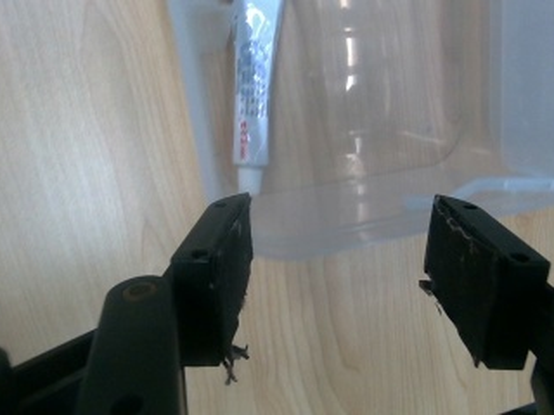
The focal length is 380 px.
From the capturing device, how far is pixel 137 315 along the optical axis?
62 mm

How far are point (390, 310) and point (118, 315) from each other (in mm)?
262

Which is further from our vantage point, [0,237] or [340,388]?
[340,388]

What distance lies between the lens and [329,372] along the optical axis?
0.29 metres

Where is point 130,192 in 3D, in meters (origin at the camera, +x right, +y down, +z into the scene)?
(-0.089, -0.009, 0.238)

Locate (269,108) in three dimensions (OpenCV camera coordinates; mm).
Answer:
(-4, -63, 238)

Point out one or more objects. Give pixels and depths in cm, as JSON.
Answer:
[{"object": "small white tube", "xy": [255, 95], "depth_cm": 23.5}]

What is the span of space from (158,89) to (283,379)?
0.22 meters

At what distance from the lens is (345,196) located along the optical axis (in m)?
0.26

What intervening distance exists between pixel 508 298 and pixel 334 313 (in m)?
0.22

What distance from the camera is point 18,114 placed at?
0.717 ft

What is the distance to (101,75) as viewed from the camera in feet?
0.72

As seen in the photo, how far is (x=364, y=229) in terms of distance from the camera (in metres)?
0.27

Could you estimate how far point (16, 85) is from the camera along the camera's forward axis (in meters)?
0.21

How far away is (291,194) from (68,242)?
0.14 meters

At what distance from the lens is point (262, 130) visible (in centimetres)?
24.1

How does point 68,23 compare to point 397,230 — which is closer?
point 68,23

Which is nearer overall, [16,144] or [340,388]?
[16,144]
